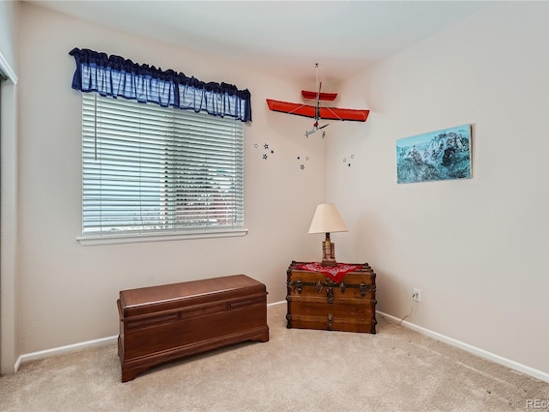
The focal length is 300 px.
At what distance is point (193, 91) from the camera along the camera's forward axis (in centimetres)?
298

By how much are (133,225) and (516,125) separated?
3147 mm

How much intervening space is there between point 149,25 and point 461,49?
2615 mm

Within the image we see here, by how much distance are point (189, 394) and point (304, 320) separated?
1277 mm

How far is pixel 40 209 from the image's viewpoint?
7.77 ft

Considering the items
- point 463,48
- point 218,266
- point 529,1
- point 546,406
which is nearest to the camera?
point 546,406

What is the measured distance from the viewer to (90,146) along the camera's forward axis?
255 cm

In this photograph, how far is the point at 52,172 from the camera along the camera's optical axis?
2405 millimetres

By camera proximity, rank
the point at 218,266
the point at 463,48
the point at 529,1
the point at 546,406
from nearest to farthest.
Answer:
the point at 546,406 → the point at 529,1 → the point at 463,48 → the point at 218,266

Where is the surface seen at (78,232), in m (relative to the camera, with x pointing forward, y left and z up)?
(2.50, 1.60, -0.22)

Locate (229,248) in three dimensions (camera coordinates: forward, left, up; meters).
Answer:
(3.22, 0.47, -0.45)

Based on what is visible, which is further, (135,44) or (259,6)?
(135,44)

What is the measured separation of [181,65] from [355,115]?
1.84 meters

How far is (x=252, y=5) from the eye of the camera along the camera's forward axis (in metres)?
2.30

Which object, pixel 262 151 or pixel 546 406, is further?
pixel 262 151

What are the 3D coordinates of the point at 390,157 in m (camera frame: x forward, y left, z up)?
(3.08, -1.18, 0.50)

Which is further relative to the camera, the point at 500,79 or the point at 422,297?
the point at 422,297

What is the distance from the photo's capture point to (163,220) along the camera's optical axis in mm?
2866

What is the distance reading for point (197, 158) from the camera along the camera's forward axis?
3047mm

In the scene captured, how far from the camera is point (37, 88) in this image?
2.36m

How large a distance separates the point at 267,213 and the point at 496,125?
225 cm

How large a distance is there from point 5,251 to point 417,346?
3185 mm

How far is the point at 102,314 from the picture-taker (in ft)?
8.51
